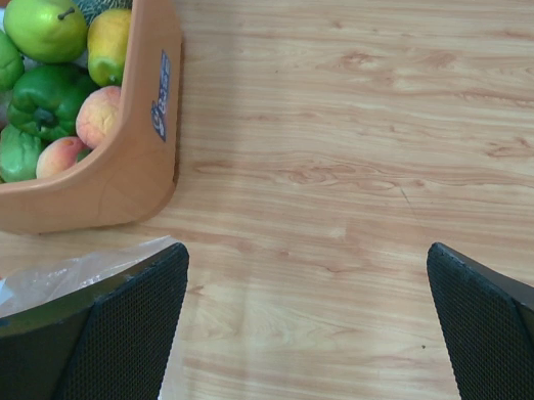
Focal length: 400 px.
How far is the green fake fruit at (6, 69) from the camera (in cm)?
39.3
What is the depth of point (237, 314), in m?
0.443
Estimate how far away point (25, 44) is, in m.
0.396
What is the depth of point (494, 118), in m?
0.504
